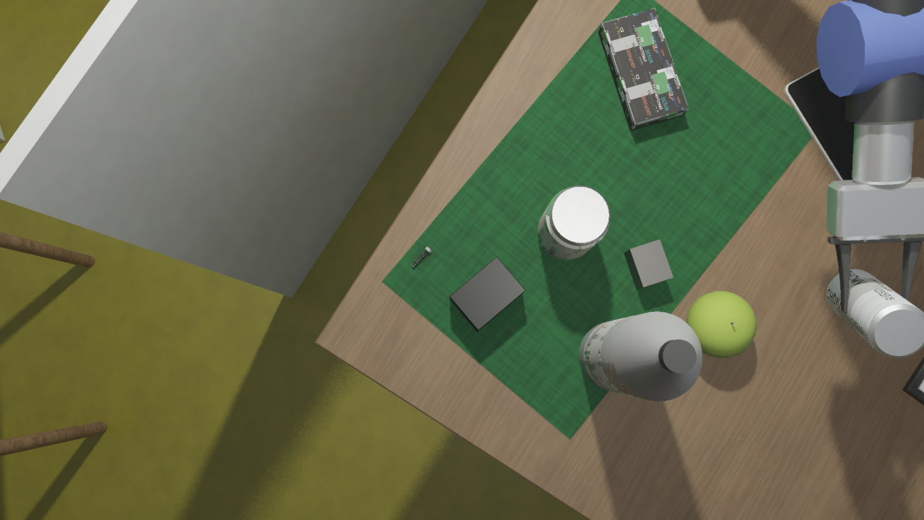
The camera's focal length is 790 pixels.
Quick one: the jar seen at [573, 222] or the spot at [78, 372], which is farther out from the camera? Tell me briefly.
The spot at [78, 372], by depth.
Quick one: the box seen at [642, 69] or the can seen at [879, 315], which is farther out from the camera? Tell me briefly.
The box, by depth.
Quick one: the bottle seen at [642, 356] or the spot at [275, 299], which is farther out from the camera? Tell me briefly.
The spot at [275, 299], by depth.
